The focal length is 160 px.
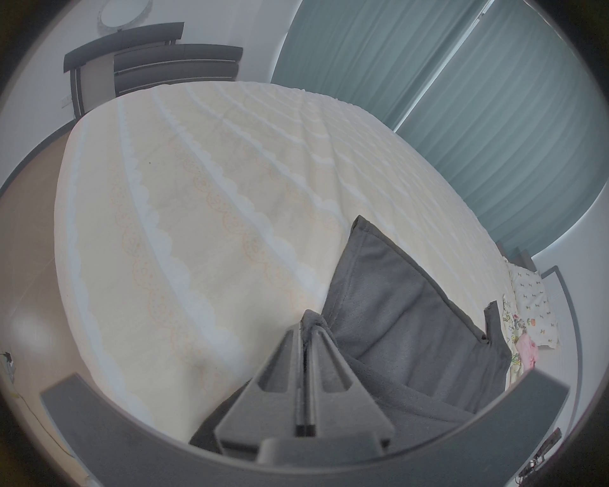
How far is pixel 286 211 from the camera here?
6.27 inches

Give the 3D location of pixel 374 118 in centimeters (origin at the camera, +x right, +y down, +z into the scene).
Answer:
(47.2, -83.9, 88.1)

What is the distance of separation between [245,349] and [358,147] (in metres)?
0.424

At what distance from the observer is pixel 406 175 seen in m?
0.396

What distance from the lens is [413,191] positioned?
1.138ft

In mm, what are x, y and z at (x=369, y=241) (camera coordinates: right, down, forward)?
(70, -2, 169)

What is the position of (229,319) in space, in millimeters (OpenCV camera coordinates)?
(-48, 48, 95)

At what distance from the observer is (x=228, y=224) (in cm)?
12.8

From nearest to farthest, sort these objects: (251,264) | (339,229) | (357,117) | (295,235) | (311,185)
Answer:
1. (251,264)
2. (295,235)
3. (339,229)
4. (311,185)
5. (357,117)

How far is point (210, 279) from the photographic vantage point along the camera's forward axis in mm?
102

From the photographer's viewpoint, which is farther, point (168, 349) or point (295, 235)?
point (295, 235)

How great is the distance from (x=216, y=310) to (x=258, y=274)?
3.9 centimetres

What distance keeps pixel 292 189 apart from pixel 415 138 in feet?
5.006

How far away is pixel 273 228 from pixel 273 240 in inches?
0.50

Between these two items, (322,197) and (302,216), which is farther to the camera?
(322,197)

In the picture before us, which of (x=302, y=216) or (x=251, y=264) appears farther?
(x=302, y=216)

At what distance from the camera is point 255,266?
120 millimetres

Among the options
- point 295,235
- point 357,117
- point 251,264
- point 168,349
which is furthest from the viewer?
point 357,117

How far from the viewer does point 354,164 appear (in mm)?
278

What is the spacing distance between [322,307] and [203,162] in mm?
188

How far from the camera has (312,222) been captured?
16.3 centimetres

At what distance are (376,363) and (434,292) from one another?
13.3 centimetres

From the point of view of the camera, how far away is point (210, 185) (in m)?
0.141
